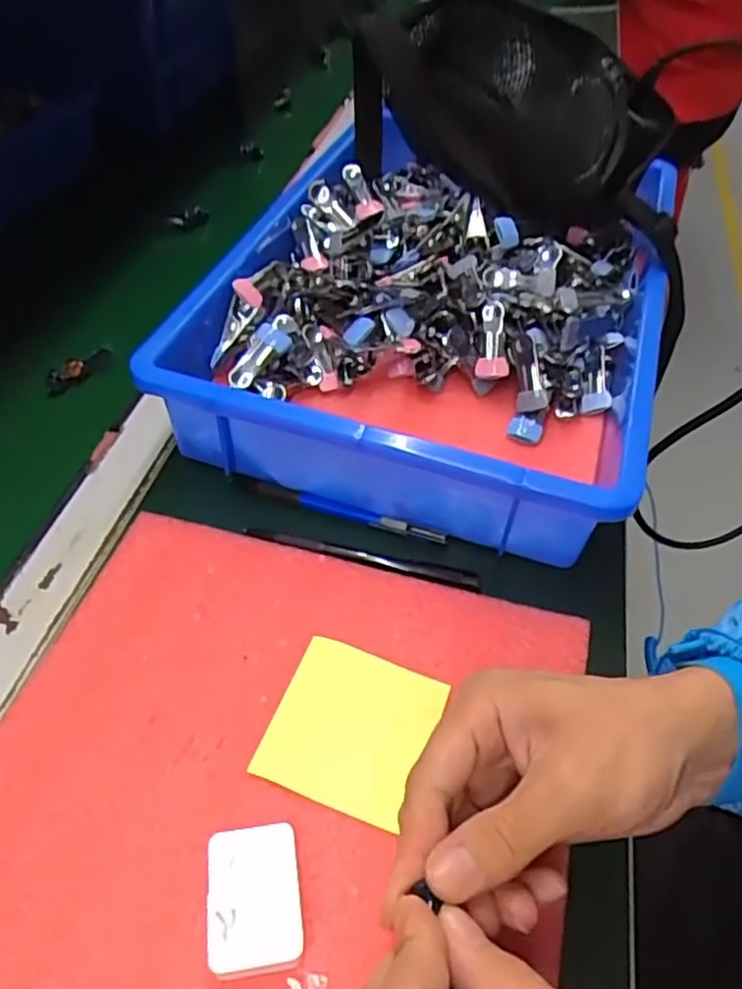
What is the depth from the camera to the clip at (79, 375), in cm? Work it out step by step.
Opposite edges: (46, 386), (111, 352)
Real size across the line of sight ≈ 5.5 cm
Size in pixels = √((111 - 46)² + (386 - 352)²) = 73 px
Focal length ≈ 700 px
Depth = focal length · real size / size in pixels = 700 · 5.5 / 73 = 52.7 cm
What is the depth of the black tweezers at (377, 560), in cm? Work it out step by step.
Opposite edges: (244, 530), (480, 584)
Real size across the line of sight ≈ 14.3 cm
Size in pixels = √((480 - 244)² + (584 - 530)²) = 242 px
Depth = focal length · real size / size in pixels = 700 · 14.3 / 242 = 41.4 cm
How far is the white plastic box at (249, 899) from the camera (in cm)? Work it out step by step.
Opposite edges: (244, 828), (258, 973)
Real size across the line of sight ≈ 5.8 cm
Size in pixels = √((258 - 244)² + (973 - 828)²) = 146 px
Depth = focal length · real size / size in pixels = 700 · 5.8 / 146 = 27.8 cm
